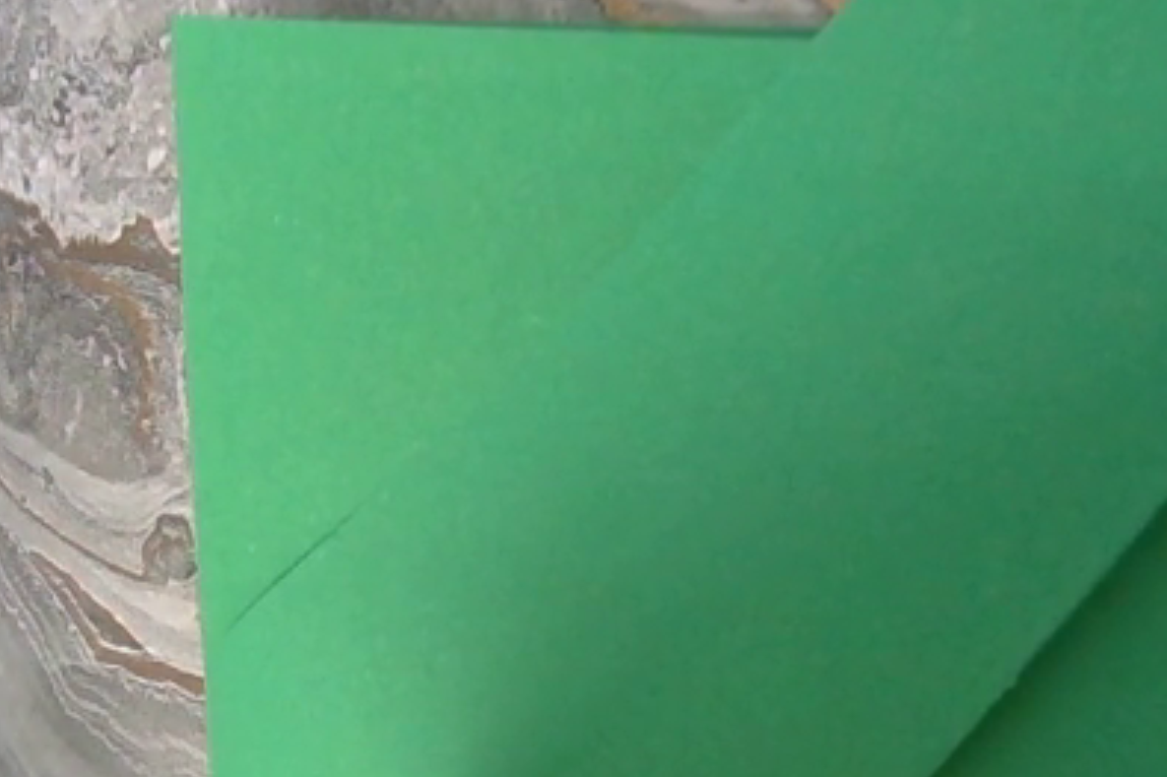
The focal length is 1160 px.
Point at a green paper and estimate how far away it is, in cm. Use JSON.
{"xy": [615, 666], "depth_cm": 8.8}
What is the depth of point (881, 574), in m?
0.07
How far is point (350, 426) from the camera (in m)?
0.10
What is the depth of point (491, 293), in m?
0.09
